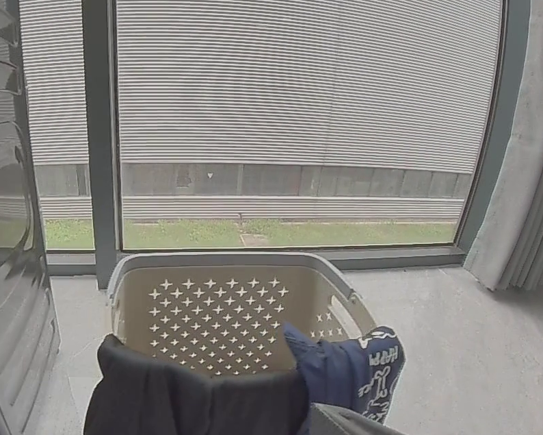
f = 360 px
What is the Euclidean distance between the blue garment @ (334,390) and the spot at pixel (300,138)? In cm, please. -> 90
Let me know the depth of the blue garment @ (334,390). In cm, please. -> 41
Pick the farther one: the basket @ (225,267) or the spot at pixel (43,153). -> spot at pixel (43,153)
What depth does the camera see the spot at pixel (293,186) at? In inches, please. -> 50
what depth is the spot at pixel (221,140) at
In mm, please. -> 1108
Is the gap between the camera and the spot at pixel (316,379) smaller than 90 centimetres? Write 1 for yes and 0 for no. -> 1
